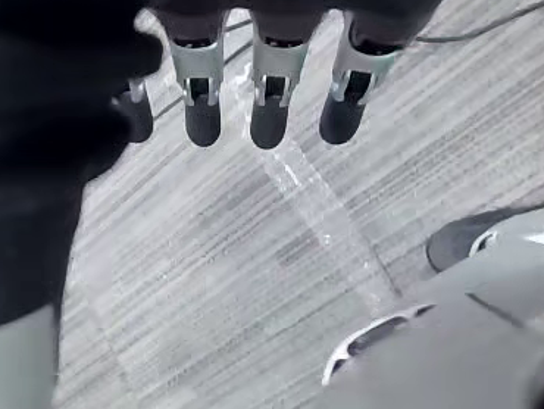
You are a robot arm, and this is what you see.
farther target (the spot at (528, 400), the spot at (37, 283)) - The spot at (528, 400).
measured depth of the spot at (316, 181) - 0.594 meters.
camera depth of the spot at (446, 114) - 0.569 meters.
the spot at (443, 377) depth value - 0.127 meters.
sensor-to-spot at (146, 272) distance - 0.652 meters.
